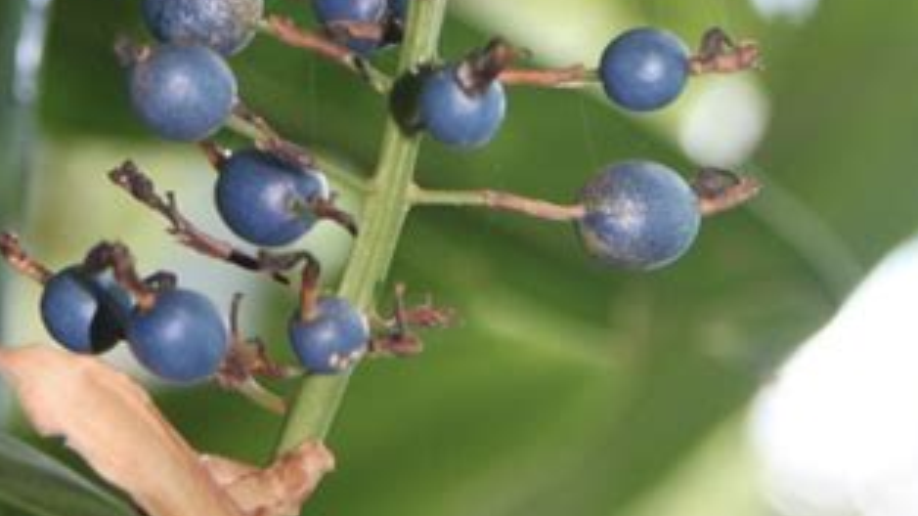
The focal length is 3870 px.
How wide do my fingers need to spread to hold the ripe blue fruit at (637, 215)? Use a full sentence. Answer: The ripe blue fruit at (637, 215) is approximately 1.1 cm in width.
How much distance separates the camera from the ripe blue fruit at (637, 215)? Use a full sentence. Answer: The distance from the camera to the ripe blue fruit at (637, 215) is 36.3 cm.
